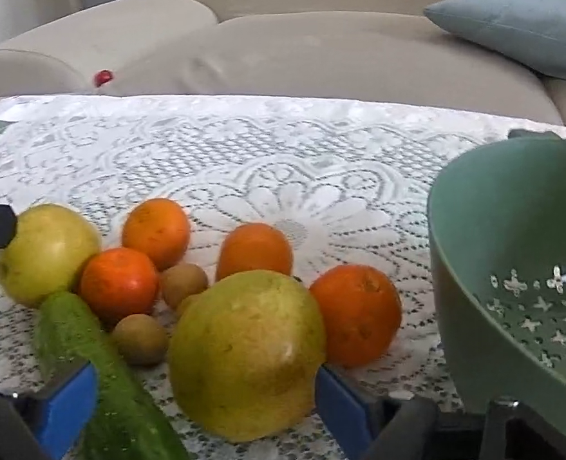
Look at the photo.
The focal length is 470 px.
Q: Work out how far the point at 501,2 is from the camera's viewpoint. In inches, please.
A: 26.3 inches
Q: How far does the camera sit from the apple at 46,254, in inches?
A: 9.6 inches
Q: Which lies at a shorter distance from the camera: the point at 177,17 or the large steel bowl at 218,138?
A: no large steel bowl in this image
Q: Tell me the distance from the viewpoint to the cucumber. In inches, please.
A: 6.8 inches
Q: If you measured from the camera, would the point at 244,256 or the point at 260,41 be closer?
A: the point at 244,256
